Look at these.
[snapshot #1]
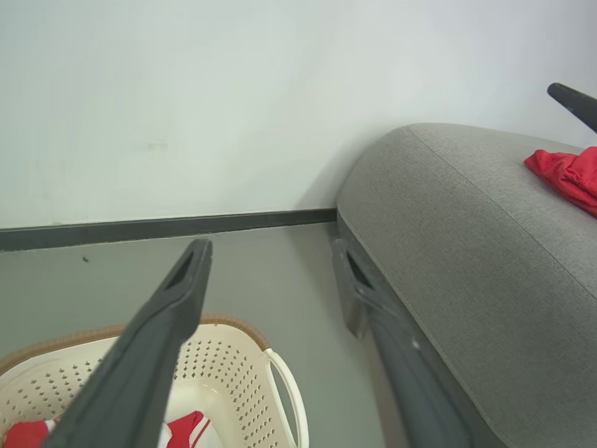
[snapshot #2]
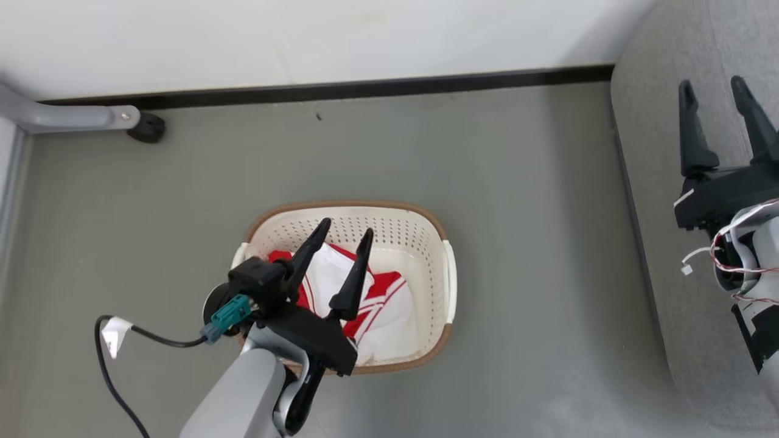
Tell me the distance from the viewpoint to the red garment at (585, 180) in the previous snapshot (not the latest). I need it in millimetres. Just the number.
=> 449
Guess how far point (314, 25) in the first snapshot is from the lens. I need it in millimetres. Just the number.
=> 434
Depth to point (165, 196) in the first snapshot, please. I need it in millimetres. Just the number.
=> 523
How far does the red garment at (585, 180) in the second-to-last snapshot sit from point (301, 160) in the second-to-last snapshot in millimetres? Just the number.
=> 435
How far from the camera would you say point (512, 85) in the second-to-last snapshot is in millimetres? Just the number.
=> 717
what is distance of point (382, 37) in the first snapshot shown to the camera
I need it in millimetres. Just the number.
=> 494
